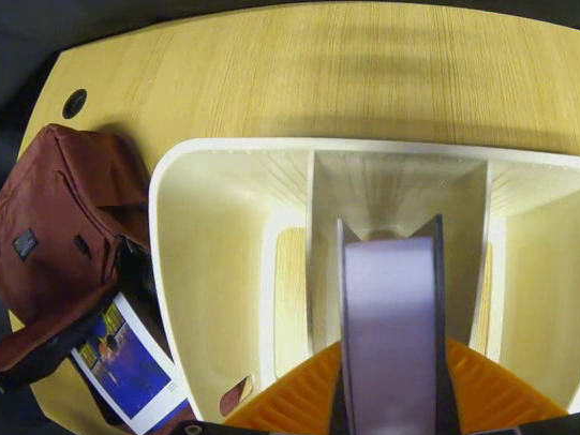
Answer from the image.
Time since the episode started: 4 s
Check whether the distance from the camera to the point near (208,263) exceeds 3.8 in. Answer yes or no. yes
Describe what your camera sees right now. A gripper with orange parts points down at a pale divided bin holding an upright light purple object on a wooden table, with a dark red bag and a blue-and-white printed item to the left.
So how far away from us is pixel (390,5) in this picture? 13.6 in or so.
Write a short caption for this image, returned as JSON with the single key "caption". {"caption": "A gripper above a divided bin on a wooden table beside a dark red bag"}
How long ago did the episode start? The episode started 4 seconds ago.
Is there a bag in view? Yes, there is.
